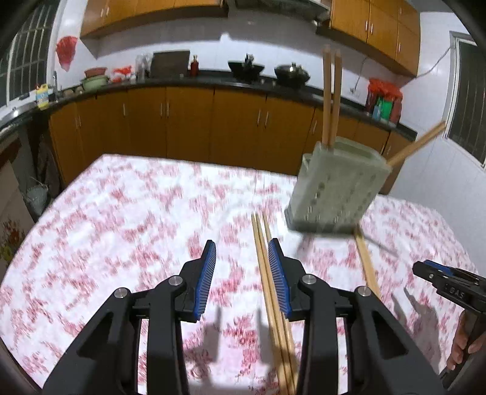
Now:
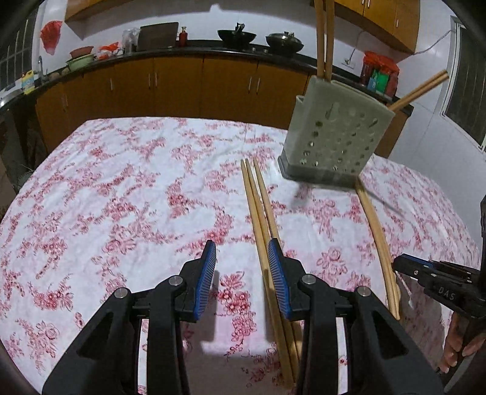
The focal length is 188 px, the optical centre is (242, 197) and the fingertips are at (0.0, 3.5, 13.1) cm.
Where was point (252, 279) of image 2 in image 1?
[259, 320]
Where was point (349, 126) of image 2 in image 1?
[349, 184]
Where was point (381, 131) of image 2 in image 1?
[379, 183]
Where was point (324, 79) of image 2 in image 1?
[328, 148]
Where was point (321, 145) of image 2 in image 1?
[323, 202]
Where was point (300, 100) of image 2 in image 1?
[306, 162]
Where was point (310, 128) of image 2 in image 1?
[314, 190]
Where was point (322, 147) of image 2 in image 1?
[324, 203]
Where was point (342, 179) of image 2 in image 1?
[342, 228]
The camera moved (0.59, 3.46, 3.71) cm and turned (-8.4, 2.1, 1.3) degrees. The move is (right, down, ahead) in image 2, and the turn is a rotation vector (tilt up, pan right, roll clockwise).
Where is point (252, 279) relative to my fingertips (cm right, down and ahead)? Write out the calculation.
In image 1: (259, 320)
Lens distortion: too large to triangulate
Depth by eye ≈ 14.8 cm
Right of the camera ≈ 0.8 cm
Down from the camera ≈ 6.9 cm
From the fingertips = (right, down, depth) - fingertips = (0.8, 6.9, 14.8) - (0.0, 3.5, 13.1) = (0.8, 3.4, 1.7) cm
Between the fingers? no
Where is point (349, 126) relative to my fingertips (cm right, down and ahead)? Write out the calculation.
In image 1: (349, 184)
Lens distortion: too large to triangulate
Depth by eye ≈ 19.2 cm
Right of the camera ≈ 13.2 cm
Down from the camera ≈ -8.8 cm
From the fingertips = (right, down, depth) - fingertips = (13.2, -8.8, 19.2) - (0.0, 3.5, 13.1) = (13.2, -12.3, 6.1) cm
Between the fingers? no
